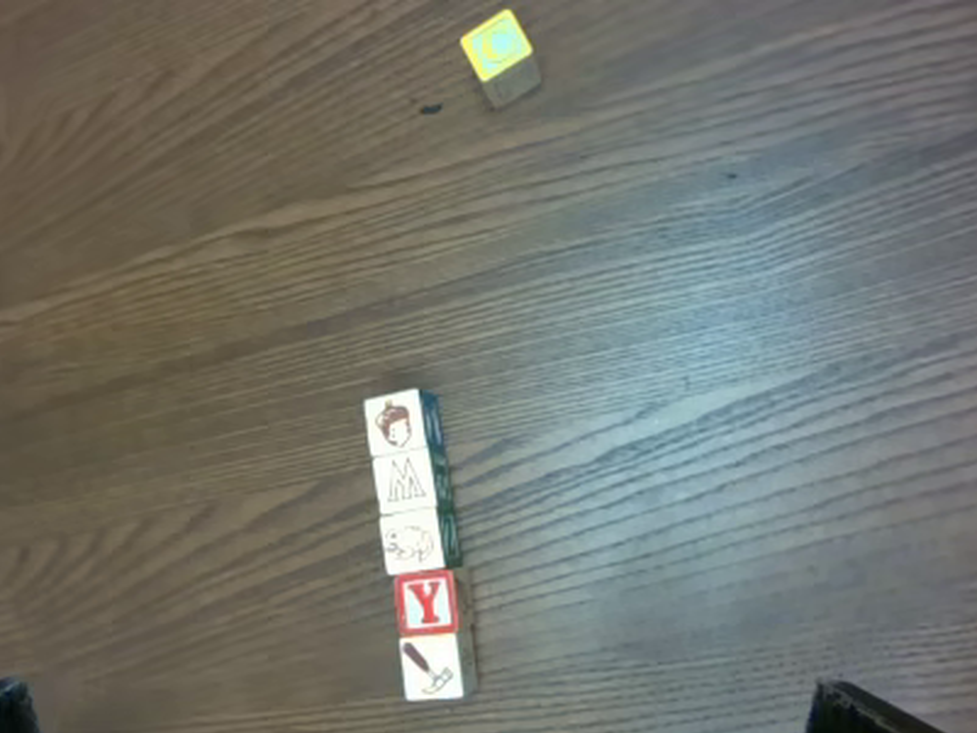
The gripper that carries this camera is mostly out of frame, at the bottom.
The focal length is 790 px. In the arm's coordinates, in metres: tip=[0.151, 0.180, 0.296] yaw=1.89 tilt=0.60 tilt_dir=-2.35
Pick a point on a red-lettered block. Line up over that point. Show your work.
Red-lettered block: at (427, 588)
Where the gripper would land: (609, 567)
Offset right in the image ≈ -0.085 m
Offset up in the image ≈ -0.011 m
Image right, in the arm's axes = (cos(yaw), sin(yaw)) = (cos(1.89), sin(1.89)) = (-0.314, 0.949)
Image up, in the arm's axes = (-sin(yaw), cos(yaw)) = (-0.949, -0.314)
Move = offset right * image right + offset up * image up = -0.085 * (-0.314, 0.949) + (-0.011) * (-0.949, -0.314) = (0.037, -0.077) m
New position = tip + move = (0.151, 0.180) + (0.037, -0.077) = (0.188, 0.103) m
Distance to move = sqrt(0.037^2 + (-0.077)^2) = 0.085 m
Already lined up (within 0.02 m)? 0.085 >= 0.02, so no
